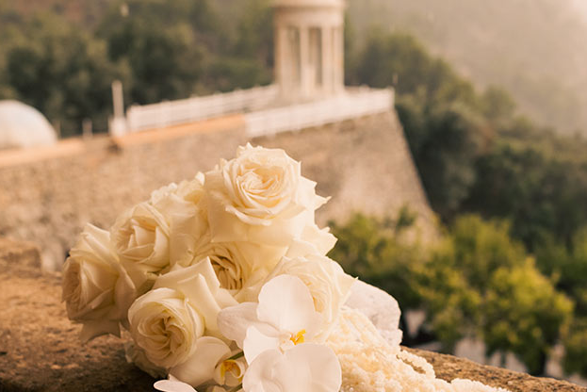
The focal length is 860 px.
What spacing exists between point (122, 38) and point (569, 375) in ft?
65.9

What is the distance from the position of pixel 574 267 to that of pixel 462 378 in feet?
74.4

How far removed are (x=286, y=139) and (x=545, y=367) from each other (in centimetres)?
811

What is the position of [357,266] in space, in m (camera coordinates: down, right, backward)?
(1.59, 1.45, -19.32)

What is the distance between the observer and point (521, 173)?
97.7ft

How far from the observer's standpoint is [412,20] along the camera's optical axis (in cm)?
5476

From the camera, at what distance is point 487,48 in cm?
5717

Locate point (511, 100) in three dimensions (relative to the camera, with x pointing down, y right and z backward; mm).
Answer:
(-4468, 10153, -39577)

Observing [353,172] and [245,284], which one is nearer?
[245,284]

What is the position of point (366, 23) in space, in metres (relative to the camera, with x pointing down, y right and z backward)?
(-10.14, 4.35, -50.74)

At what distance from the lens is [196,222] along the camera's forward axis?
3.97 ft

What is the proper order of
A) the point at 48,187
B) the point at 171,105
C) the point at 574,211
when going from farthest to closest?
the point at 574,211 > the point at 171,105 > the point at 48,187

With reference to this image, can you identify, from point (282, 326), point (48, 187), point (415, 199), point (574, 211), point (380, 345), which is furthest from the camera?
point (574, 211)

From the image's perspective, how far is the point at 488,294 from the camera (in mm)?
17494

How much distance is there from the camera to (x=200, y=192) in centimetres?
124

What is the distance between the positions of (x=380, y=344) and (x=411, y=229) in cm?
2148

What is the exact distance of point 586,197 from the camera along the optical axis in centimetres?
2956

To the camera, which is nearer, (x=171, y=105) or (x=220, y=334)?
(x=220, y=334)

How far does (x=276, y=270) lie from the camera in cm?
112

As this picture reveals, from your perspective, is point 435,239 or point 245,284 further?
point 435,239

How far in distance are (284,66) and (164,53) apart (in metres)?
6.26

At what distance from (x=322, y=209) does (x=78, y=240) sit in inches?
777

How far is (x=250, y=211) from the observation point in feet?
3.71
